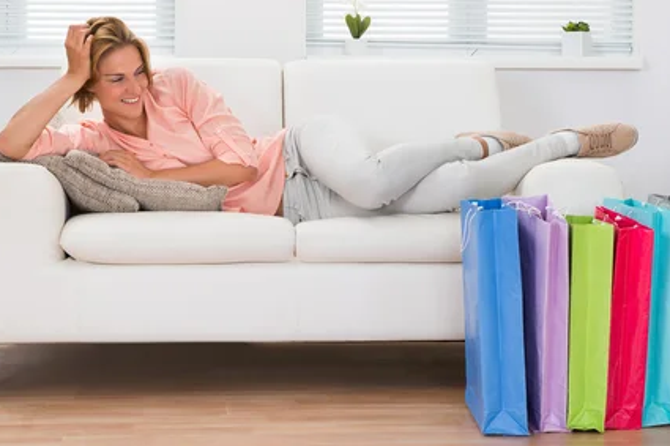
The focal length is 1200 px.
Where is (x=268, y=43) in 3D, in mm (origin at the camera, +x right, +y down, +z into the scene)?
(-225, -610, 4046)

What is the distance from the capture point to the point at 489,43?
14.3 ft

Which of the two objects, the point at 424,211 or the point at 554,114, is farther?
the point at 554,114

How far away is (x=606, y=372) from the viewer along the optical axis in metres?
2.73

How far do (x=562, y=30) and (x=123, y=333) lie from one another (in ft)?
6.94

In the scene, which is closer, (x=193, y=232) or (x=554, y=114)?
(x=193, y=232)

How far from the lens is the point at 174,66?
139 inches

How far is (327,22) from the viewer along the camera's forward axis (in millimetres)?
4283

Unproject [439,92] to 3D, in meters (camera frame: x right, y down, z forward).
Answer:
(0.32, -0.40, 3.68)

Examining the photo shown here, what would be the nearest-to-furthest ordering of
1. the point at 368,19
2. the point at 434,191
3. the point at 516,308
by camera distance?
the point at 516,308 < the point at 434,191 < the point at 368,19

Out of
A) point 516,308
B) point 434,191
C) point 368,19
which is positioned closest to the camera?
point 516,308

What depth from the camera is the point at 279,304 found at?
3.05 metres

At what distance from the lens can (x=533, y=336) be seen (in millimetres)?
2733

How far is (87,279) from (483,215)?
3.38 ft

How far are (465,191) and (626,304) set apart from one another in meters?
0.60

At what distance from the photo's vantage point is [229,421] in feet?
9.31

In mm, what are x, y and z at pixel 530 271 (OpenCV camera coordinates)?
(446, 111, 2729)

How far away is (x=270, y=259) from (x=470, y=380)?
0.59 metres

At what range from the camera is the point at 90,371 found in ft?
11.2

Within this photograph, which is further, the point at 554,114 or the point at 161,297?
the point at 554,114

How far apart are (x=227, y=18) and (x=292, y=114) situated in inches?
22.8

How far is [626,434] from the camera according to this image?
9.00 ft

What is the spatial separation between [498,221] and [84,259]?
3.52ft
